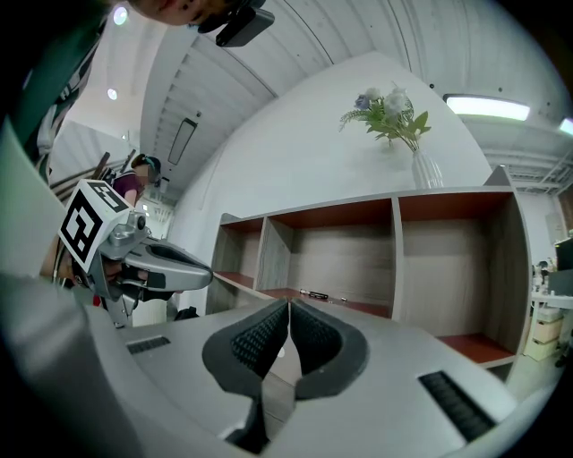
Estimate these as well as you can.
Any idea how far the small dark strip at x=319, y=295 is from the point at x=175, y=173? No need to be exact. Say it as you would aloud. Fifteen feet
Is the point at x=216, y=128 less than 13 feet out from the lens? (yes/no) Yes
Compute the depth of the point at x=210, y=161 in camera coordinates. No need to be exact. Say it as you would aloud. Seven feet
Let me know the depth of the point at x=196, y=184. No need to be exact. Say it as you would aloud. Eight feet
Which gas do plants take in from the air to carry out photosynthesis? Plants take in carbon dioxide for photosynthesis.
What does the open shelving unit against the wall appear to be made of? Wood or wood-effect board
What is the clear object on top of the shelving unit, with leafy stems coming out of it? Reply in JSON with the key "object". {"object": "vase"}
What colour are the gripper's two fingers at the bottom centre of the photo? Black or dark grey
